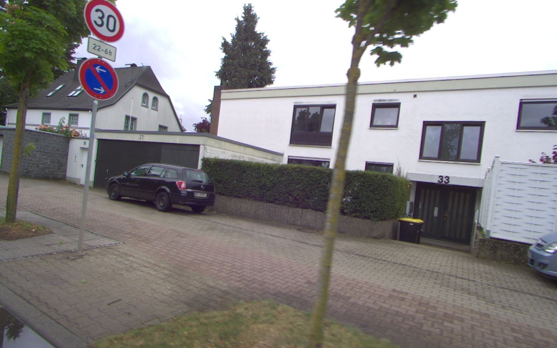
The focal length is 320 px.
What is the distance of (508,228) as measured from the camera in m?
7.55

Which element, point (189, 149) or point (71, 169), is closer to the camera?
point (189, 149)

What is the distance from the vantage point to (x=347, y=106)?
2.50 metres

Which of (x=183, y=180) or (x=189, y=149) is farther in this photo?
(x=189, y=149)

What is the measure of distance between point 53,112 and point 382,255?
1263 inches

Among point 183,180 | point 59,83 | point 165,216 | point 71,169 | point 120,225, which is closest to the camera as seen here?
point 120,225

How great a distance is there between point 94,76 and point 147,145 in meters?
10.5

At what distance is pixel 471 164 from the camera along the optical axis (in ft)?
43.3

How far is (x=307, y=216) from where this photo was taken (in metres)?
10.1

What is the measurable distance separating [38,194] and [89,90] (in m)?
8.26

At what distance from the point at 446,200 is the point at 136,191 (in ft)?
40.7

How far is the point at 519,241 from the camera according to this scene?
7422 millimetres

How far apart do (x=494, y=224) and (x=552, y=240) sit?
1.60 m

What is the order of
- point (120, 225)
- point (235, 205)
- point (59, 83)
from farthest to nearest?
point (59, 83), point (235, 205), point (120, 225)

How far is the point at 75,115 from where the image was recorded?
27.6 metres

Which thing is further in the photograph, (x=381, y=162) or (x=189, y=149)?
(x=381, y=162)

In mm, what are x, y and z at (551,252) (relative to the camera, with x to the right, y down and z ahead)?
(5126, 1420, 5921)

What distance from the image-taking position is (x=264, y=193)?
36.0 ft

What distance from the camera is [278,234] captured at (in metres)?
8.19

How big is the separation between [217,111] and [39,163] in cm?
1009

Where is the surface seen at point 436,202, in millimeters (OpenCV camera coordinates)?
(6921, 1229, 13863)

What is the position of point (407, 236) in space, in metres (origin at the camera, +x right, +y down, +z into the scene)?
(4.20, 1.97, 10.20)

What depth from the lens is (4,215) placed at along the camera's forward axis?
6972 millimetres
